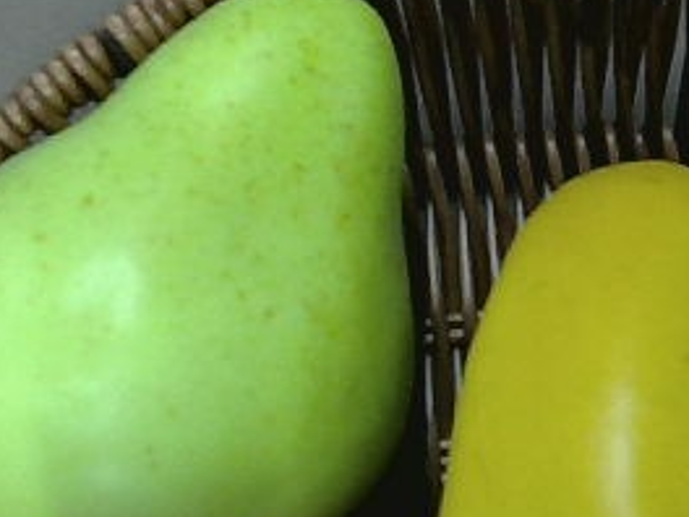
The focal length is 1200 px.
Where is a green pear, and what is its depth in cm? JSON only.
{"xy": [147, 359], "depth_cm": 15.1}
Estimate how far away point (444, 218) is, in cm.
22.9
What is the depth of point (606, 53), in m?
0.223
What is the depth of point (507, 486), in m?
0.140
